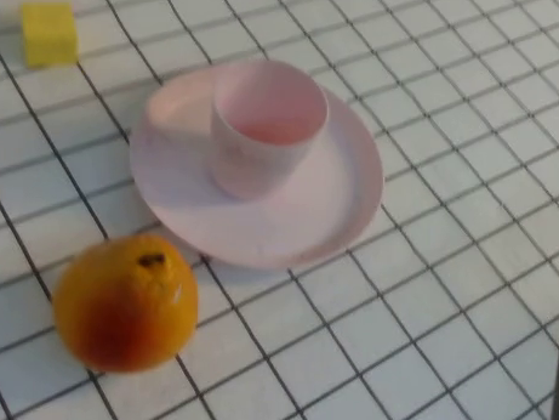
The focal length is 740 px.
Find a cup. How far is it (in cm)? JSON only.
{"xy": [266, 126], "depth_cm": 53.4}
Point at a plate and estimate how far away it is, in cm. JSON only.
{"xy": [315, 214], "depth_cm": 54.0}
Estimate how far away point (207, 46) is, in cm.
60.7
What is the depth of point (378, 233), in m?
0.550
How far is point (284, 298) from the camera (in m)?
0.498
